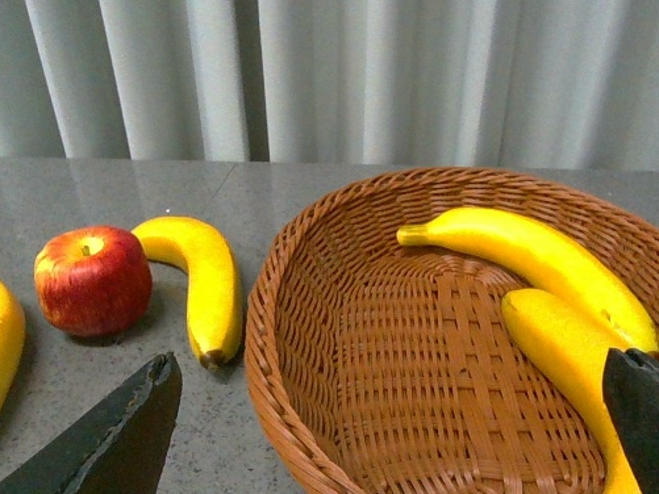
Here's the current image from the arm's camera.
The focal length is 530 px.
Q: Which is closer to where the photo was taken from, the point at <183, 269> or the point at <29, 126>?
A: The point at <183, 269>.
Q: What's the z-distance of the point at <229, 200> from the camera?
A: 543 millimeters.
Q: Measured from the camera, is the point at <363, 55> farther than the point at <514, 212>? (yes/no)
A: Yes.
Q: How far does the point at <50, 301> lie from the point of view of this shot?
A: 327 millimeters.
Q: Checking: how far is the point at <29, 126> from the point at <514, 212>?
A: 603 millimeters.
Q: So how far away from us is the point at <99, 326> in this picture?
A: 339 millimeters.
